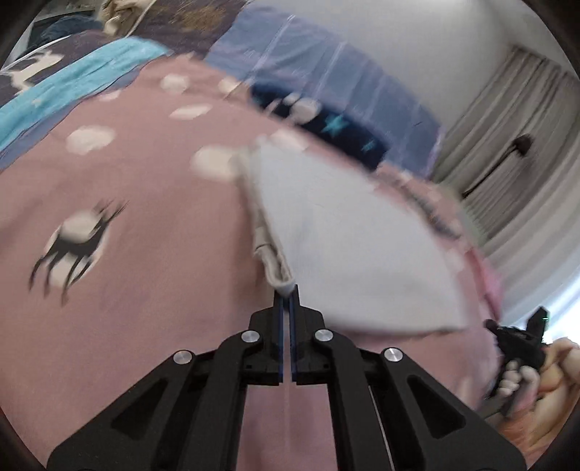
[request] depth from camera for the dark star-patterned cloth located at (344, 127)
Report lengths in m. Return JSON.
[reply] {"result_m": 0.463}
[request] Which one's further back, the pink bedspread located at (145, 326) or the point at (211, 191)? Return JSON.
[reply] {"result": "point at (211, 191)"}
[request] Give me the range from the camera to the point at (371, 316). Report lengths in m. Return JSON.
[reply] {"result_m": 0.217}
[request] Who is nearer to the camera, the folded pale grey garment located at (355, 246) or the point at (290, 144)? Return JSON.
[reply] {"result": "folded pale grey garment located at (355, 246)"}
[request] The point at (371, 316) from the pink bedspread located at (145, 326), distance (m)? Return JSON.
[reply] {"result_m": 0.210}
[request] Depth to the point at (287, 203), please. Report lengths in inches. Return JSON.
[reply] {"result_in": 10.5}
